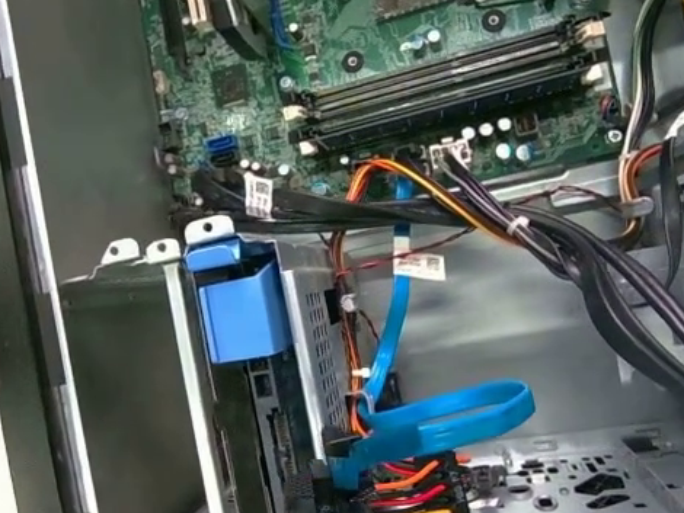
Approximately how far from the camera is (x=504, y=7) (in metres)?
0.312

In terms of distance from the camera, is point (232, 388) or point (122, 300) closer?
point (232, 388)

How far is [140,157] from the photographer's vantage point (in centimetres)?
30.9

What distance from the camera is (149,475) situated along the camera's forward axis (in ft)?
0.816

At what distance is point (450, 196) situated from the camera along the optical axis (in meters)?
0.260

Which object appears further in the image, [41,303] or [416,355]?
[416,355]

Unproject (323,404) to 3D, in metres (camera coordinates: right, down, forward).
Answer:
(-0.007, 0.054, 0.208)

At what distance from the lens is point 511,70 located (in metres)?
0.303

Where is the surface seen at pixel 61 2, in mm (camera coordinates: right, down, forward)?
(-125, -114, 251)

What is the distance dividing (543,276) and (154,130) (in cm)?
23.5

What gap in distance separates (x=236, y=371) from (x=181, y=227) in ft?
0.505

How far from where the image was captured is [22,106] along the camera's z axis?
0.193m

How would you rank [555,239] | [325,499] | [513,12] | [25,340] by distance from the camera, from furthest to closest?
[513,12]
[555,239]
[25,340]
[325,499]

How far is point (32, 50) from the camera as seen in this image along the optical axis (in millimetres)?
210

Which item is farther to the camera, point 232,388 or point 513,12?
point 513,12

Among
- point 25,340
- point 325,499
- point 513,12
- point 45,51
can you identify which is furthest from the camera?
point 513,12

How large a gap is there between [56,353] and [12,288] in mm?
26

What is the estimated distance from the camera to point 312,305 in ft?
0.724

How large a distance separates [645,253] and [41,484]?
0.252 m

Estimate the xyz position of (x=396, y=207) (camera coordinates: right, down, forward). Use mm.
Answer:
(24, -22, 263)

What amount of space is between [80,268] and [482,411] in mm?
154

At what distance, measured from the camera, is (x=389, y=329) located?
26.5 centimetres

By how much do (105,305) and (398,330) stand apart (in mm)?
133
